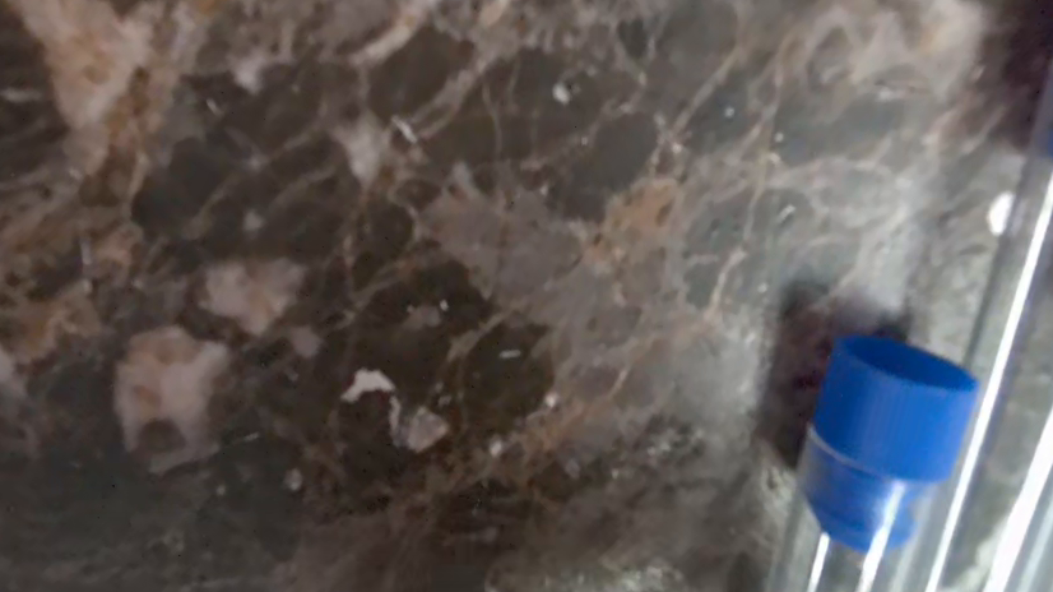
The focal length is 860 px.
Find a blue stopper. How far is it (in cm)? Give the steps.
Pixel: (898, 402)
Opposite edges: (811, 423), (951, 469)
Size in pixels = √((951 − 811)² + (469 − 423)²) = 147 px
Real size ≈ 1.5 cm
Distance = focal length × real size / size in pixels = 860 × 1.5 / 147 = 8.8 cm
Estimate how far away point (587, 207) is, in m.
0.096
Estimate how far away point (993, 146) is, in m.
0.097
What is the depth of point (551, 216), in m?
0.096
